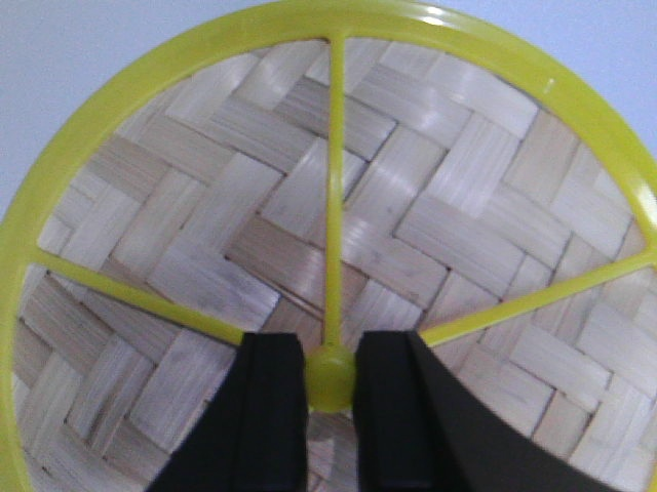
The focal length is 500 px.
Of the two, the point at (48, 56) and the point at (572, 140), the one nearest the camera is the point at (572, 140).
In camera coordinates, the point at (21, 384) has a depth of 13.3 cm.
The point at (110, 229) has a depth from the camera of 13.9 cm.
